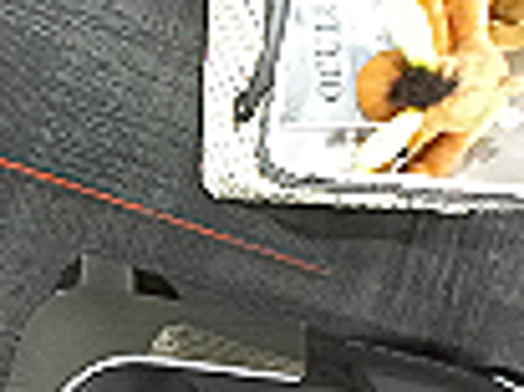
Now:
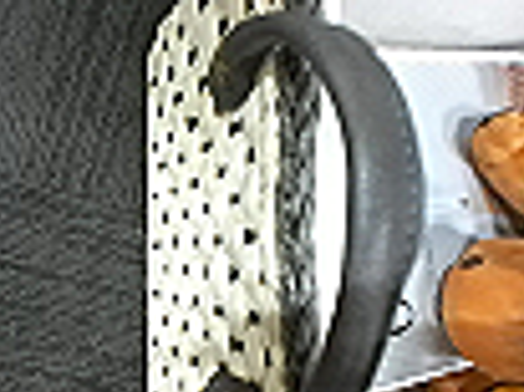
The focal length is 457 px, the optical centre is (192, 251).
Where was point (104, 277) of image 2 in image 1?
[182, 83]
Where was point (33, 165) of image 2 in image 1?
[148, 16]
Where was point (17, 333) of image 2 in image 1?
[136, 107]
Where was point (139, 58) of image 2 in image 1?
out of view
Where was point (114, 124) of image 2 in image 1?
out of view
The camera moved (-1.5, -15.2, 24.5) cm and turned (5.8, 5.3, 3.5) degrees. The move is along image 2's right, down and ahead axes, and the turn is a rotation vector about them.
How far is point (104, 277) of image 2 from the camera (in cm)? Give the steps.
Same point in image 1: (182, 83)
Lens distortion: small
With the camera's turn undone = (182, 83) rotated by (-5.8, -5.3, -3.5) degrees = (132, 135)
Shift in y = 135 − 277 = -142 px
Pixels from centre = 135 − 251 = -116 px
Depth = (focal length × move down − pixels from centre × move ahead) / shift = (457 × (-15.2) − (-116) × 24.5) / (-142) = (-6946.4 − (-2842)) / (-142) = -4104.4 / (-142) = 28.9 cm
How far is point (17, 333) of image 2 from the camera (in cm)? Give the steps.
Same point in image 1: (136, 107)
Lens distortion: small
With the camera's turn undone = (136, 107) rotated by (-5.8, -5.3, -3.5) degrees = (87, 159)
Shift in y = 159 − 333 = -174 px
Pixels from centre = 159 − 251 = -92 px
Depth = (focal length × move down − pixels from centre × move ahead) / shift = (457 × (-15.2) − (-92) × 24.5) / (-174) = (-6946.4 − (-2254)) / (-174) = -4692.4 / (-174) = 27.0 cm
